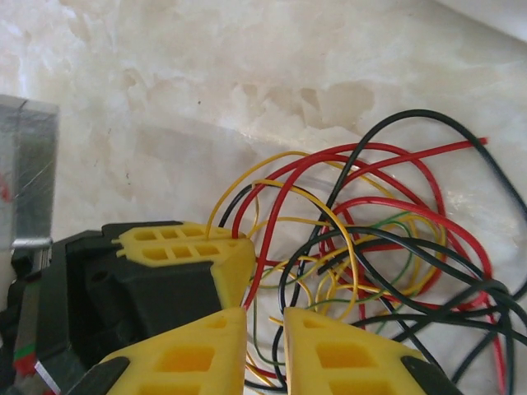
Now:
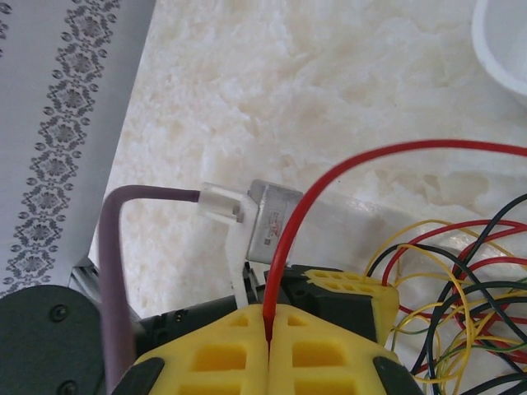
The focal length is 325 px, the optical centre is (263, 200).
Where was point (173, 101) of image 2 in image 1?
out of view
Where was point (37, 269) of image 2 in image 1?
out of view
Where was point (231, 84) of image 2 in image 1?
out of view
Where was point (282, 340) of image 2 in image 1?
on the gripper
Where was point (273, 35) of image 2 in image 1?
out of view
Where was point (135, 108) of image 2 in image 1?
out of view
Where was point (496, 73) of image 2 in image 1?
out of view
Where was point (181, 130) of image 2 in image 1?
out of view
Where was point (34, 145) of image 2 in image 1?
out of view
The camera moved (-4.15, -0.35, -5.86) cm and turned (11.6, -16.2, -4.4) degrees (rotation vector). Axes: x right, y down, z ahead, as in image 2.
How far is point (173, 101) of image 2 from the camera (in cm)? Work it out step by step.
Match in image 1: out of view, so can't triangulate
Depth ≈ 45.7 cm
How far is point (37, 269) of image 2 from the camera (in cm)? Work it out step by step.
Match in image 1: out of view, so can't triangulate
Depth ≈ 56.8 cm
